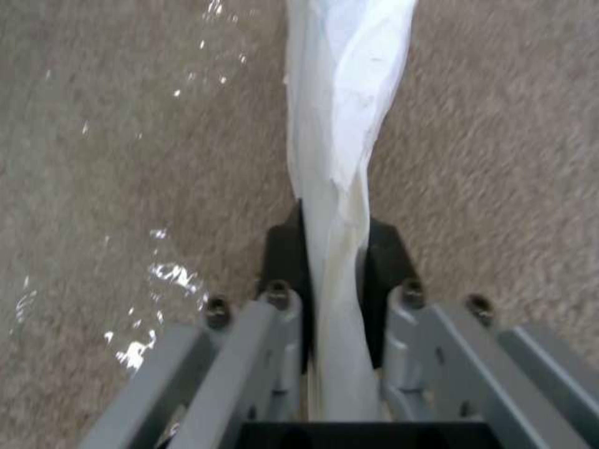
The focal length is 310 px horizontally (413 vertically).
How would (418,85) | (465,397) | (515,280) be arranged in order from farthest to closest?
(418,85), (515,280), (465,397)

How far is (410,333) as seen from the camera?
3.12 inches

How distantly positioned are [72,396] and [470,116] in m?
0.215

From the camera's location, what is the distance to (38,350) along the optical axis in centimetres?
13.9

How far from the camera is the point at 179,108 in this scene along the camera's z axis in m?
0.168

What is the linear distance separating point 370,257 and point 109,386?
12.1 centimetres

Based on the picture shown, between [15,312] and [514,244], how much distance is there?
0.771 feet

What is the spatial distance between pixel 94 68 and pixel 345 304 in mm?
179

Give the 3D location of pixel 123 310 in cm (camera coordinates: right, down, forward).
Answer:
(-8.2, 3.0, 14.2)

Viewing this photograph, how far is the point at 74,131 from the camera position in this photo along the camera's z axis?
0.547 ft

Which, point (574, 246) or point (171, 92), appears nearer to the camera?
point (574, 246)

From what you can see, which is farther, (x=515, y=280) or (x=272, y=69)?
(x=272, y=69)

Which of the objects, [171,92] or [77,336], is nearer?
[77,336]

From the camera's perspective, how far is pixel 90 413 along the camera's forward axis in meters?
0.131

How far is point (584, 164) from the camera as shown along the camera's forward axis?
14.9 cm

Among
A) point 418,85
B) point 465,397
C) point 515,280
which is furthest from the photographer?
point 418,85

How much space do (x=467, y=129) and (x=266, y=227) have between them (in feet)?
0.360

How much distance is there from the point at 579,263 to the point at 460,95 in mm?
81

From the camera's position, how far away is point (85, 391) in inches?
5.27

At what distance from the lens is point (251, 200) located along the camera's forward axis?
152mm

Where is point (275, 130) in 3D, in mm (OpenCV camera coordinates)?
(-13, -37, 161)

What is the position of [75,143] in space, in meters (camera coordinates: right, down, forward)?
(-0.122, -0.033, 0.165)

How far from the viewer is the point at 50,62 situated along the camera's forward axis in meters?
0.180
